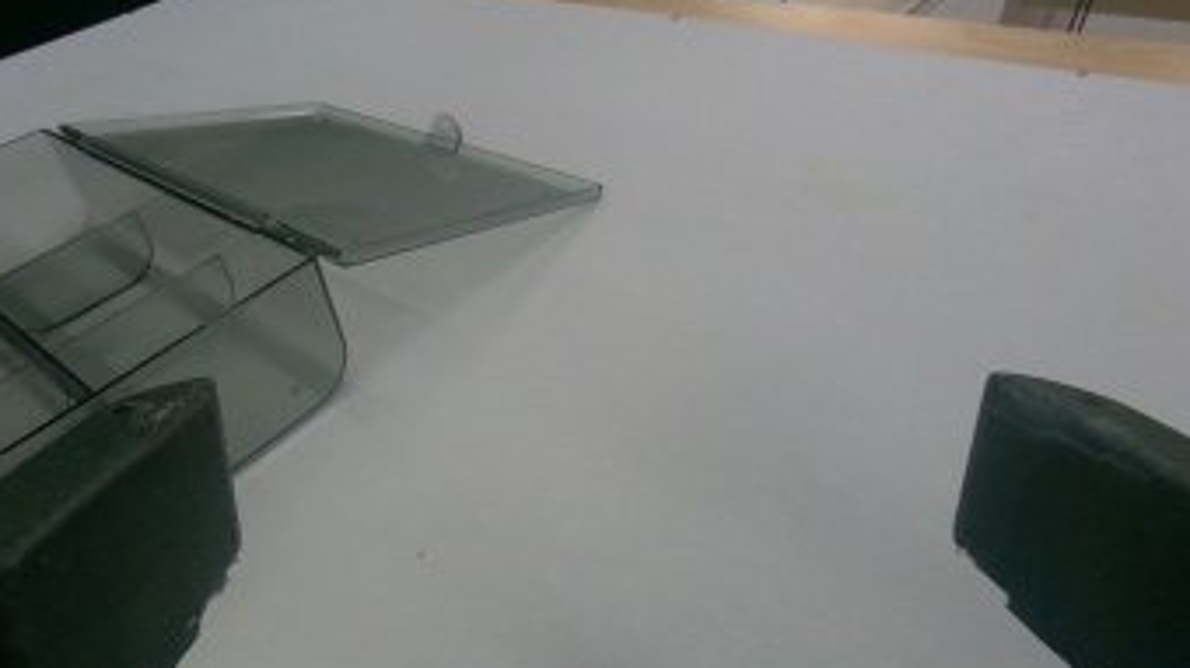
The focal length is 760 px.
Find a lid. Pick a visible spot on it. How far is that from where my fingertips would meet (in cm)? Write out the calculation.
Where the fingertips would meet: at (601, 467), depth ≈ 11.2 cm
Lid: at (358, 190), depth ≈ 31.8 cm
Forward = object depth - fingertip depth = 31.8 - 11.2 = 20.6 cm
Right of the fingertips ≈ -8.5 cm
Down from the fingertips ≈ -10.1 cm
Distance = sqrt(forward^2 + right^2 + down^2) = sqrt(20.6^2 + (-8.5)^2 + (-10.1)^2) = 24.5 cm
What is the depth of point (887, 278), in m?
0.24
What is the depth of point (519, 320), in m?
0.25
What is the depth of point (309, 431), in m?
0.22
